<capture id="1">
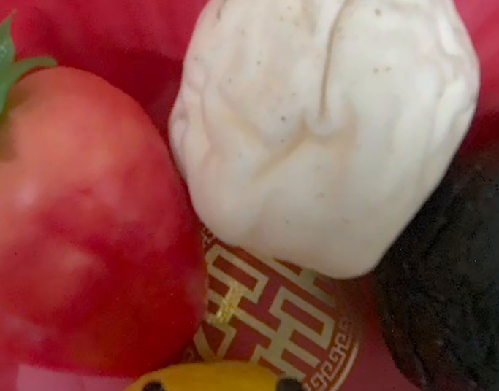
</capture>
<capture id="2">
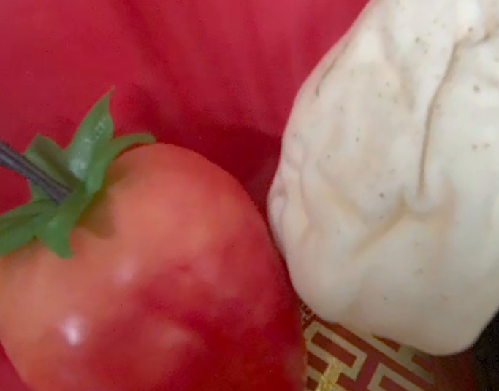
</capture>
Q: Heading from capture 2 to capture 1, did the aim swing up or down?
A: Down
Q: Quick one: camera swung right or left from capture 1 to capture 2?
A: Left
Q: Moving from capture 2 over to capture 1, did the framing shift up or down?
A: Down
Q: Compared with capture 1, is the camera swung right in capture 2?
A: No
